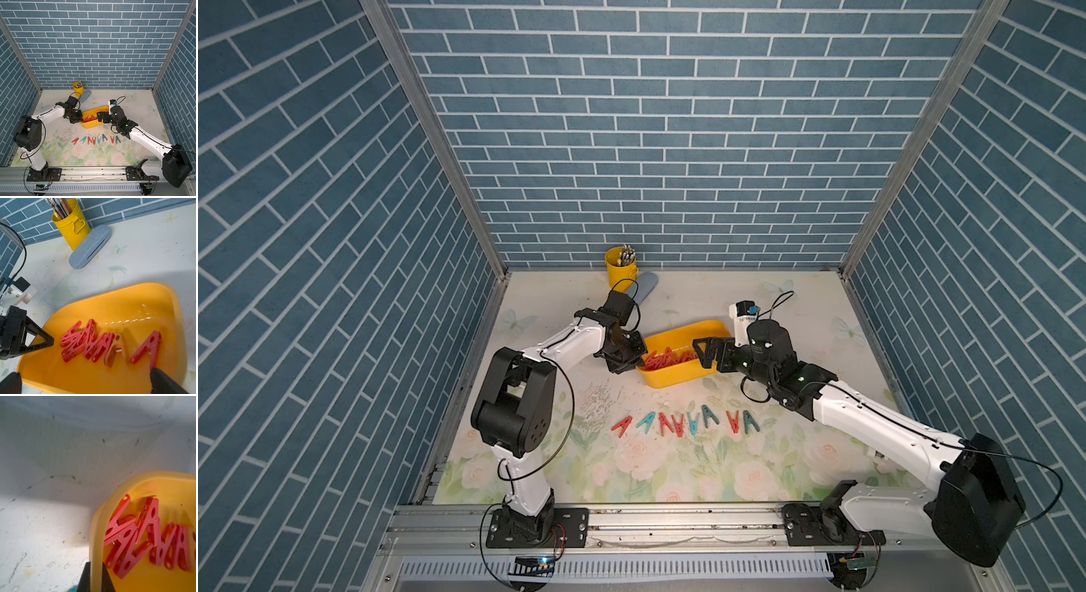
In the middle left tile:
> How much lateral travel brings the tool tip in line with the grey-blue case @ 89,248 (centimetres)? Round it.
2 cm right.
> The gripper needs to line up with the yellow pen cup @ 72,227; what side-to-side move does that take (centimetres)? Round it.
3 cm left.
